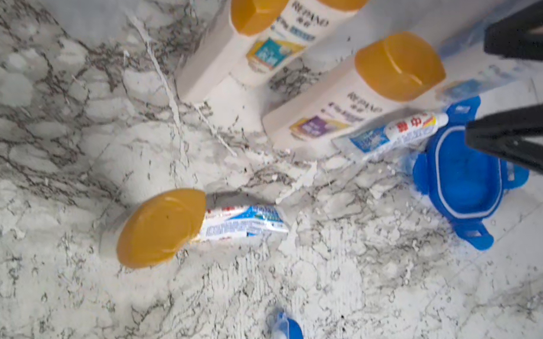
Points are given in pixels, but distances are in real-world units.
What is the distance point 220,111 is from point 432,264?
0.22 m

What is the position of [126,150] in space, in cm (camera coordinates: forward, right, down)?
(25.7, -9.7, -1.2)

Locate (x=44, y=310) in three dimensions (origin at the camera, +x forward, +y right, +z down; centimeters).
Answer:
(21.3, -13.9, 8.2)

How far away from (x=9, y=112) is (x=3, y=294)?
0.349 ft

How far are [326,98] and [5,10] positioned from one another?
0.20 metres

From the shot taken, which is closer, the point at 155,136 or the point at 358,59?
the point at 358,59

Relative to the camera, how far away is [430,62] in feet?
0.76

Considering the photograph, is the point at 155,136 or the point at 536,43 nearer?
the point at 536,43

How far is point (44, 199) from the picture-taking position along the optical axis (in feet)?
0.73

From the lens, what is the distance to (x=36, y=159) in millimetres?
226

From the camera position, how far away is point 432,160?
1.250 ft

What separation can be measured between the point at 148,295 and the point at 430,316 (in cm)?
24.5

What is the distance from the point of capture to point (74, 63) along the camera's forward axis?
24.8 cm

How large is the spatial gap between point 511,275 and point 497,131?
26.6 cm

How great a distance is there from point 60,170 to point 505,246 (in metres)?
0.39

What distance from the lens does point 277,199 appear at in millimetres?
310

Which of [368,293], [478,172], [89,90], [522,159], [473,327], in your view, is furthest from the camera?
[478,172]

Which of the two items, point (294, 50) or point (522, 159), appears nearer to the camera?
point (522, 159)

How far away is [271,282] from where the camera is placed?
0.30 metres

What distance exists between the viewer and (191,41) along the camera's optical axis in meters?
0.29

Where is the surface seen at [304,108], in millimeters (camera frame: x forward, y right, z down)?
(267, 17, -34)

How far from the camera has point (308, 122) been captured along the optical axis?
0.898ft

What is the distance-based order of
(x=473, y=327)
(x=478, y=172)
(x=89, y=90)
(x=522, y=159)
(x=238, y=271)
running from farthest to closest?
1. (x=478, y=172)
2. (x=473, y=327)
3. (x=238, y=271)
4. (x=89, y=90)
5. (x=522, y=159)
